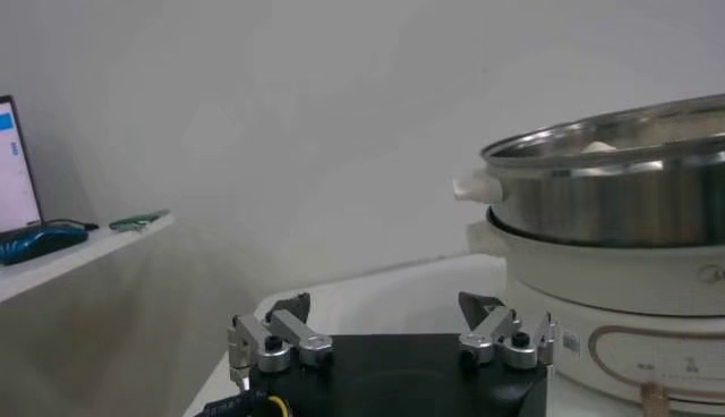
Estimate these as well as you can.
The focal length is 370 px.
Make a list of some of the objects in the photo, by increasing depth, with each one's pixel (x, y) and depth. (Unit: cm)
stainless steel steamer pot: [653, 176]; 24.9 cm
white electric cooker: [611, 226]; 27.3 cm
blue computer mouse: [41, 240]; 46.9 cm
green flat object: [135, 222]; 52.8 cm
laptop: [20, 211]; 63.9 cm

